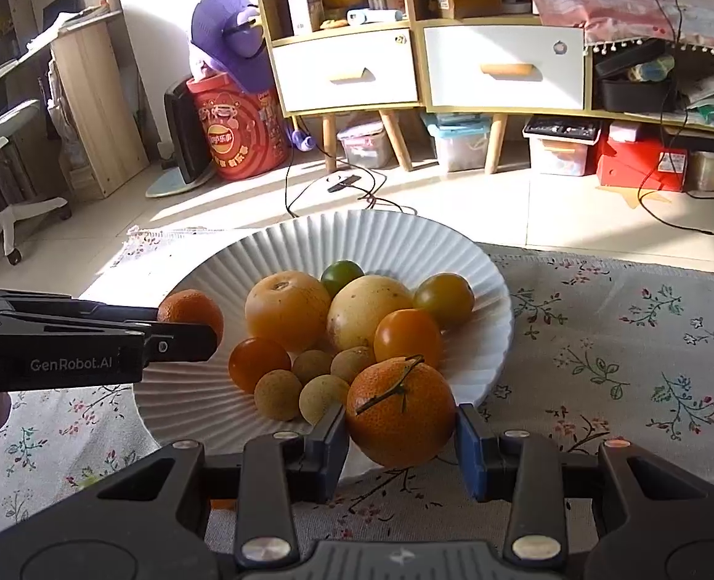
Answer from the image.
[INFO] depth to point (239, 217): 116.9 centimeters
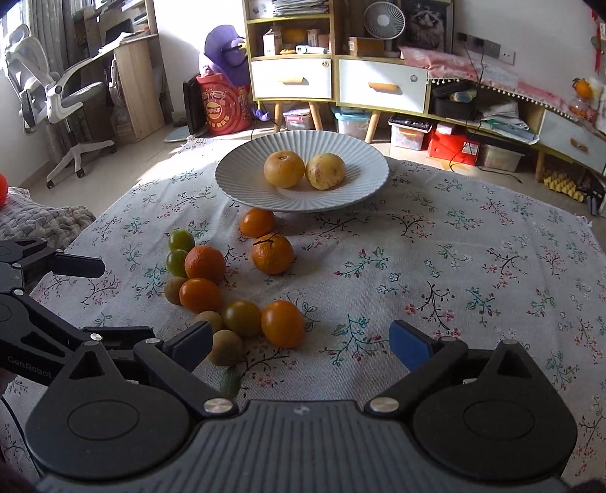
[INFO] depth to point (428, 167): 37.9 centimeters
